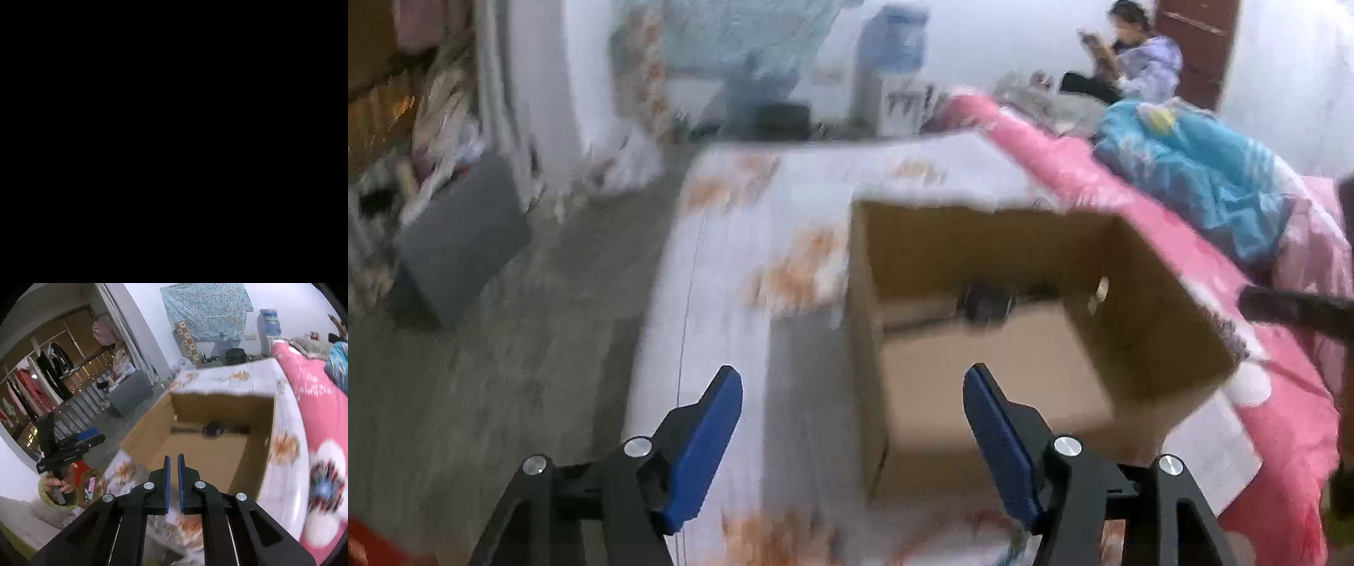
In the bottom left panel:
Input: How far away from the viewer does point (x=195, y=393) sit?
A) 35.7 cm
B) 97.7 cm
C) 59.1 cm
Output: A)
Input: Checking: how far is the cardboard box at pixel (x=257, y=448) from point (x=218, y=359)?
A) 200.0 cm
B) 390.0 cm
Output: A)
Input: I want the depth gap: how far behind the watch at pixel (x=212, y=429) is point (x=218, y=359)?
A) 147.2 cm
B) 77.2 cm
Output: A)
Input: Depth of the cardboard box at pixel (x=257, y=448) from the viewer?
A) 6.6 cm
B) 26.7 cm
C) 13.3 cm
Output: B)
